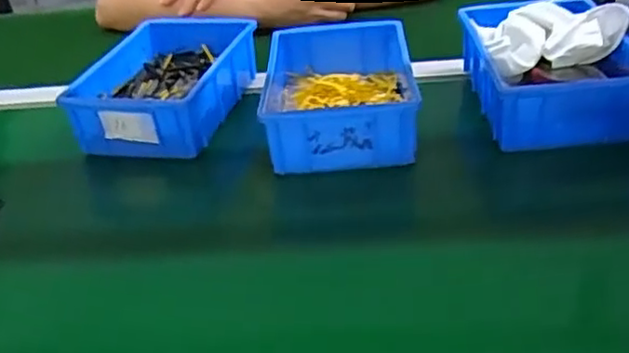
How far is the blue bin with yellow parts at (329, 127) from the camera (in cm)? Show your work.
Opposite edges: (260, 97), (421, 96)
Actual size ≈ 15.9 cm
Size in pixels = √((421 - 260)² + (97 - 96)²) = 161 px
Focal length ≈ 660 px
Depth = focal length · actual size / size in pixels = 660 · 15.9 / 161 = 65.2 cm
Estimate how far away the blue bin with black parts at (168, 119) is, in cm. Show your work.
Opposite edges: (58, 96), (242, 96)
Actual size ≈ 19.5 cm
Size in pixels = 242 - 58 = 184 px
Depth = focal length · actual size / size in pixels = 660 · 19.5 / 184 = 69.9 cm
